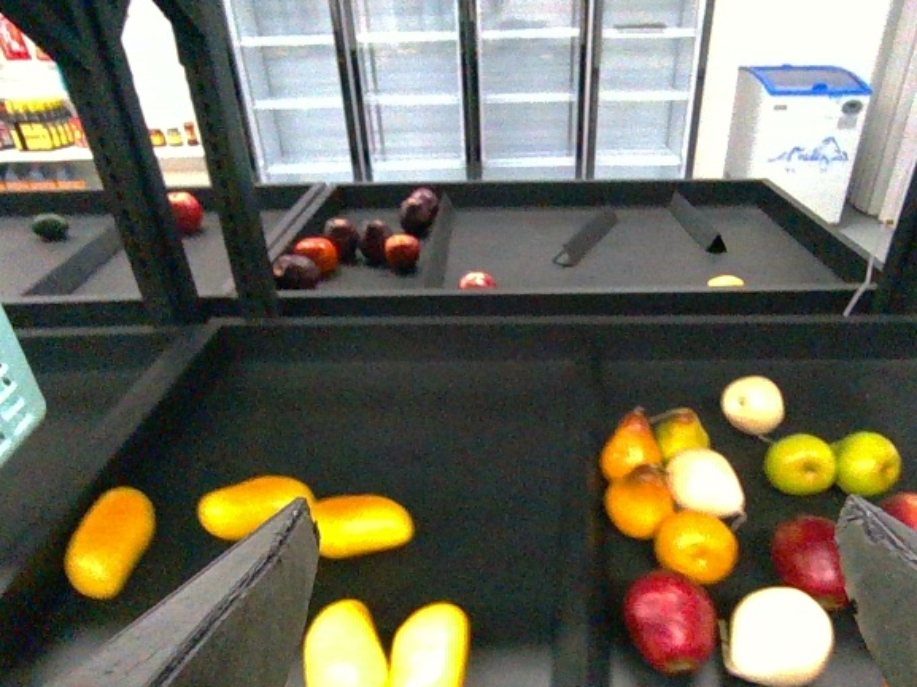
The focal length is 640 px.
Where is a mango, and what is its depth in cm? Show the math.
Location: (107, 546)
Endpoints: (79, 590), (140, 491)
Span in the image = √((140 - 79)² + (590 - 491)²) = 116 px
Physical span ≈ 12.1 cm
Depth = focal length × physical span / span in the image = 640 × 12.1 / 116 = 66.8 cm
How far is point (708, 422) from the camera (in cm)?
85.6
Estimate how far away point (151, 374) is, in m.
0.86
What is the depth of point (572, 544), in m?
0.64
